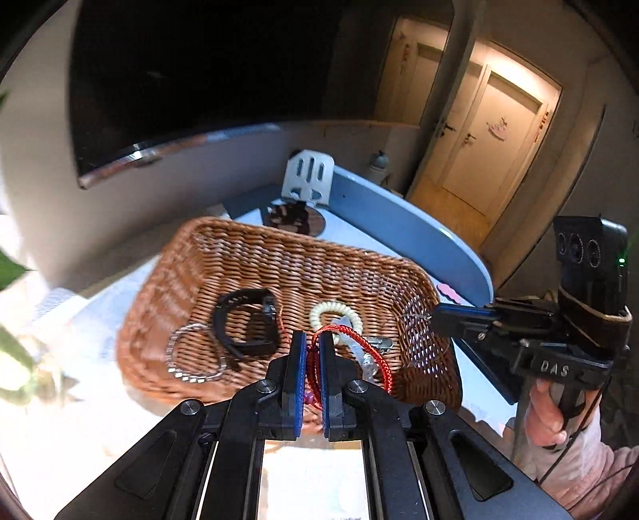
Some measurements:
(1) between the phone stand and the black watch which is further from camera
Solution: The phone stand
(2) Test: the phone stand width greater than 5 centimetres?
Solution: Yes
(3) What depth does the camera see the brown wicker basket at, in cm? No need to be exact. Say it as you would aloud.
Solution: Twenty-seven centimetres
